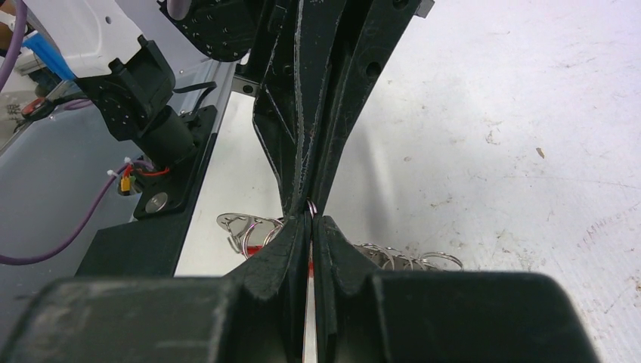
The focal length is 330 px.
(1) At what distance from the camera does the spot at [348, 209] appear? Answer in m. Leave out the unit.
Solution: 0.300
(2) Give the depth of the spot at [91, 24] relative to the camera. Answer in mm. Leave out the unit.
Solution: 294
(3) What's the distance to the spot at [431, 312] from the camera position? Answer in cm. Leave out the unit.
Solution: 3.2
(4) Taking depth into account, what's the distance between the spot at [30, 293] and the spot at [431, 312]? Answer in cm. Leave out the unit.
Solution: 48.5
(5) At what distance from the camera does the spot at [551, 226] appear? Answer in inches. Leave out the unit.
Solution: 9.1
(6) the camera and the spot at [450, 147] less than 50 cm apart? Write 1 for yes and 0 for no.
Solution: 1
